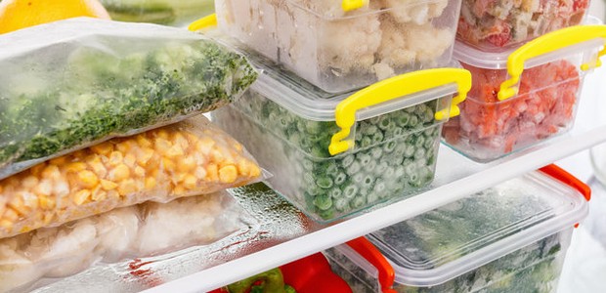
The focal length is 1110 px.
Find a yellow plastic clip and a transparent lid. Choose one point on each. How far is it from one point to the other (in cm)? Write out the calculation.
Yellow plastic clip: pixel (397, 93), depth: about 73.7 cm
Transparent lid: pixel (320, 99), depth: about 72.6 cm
Difference across the image: about 5.2 cm
Depth difference = 73.7 - 72.6 = 1.1 cm
Straight-line distance = sqrt(difference across the image^2 + depth difference^2) = sqrt(5.2^2 + 1.1^2) = 5.3 cm
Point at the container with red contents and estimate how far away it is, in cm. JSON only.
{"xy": [522, 92], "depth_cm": 82.2}
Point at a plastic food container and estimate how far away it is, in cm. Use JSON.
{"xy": [345, 137], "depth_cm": 73.0}
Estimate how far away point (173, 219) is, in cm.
71.1
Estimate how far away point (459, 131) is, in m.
0.85
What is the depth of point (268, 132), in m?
0.77
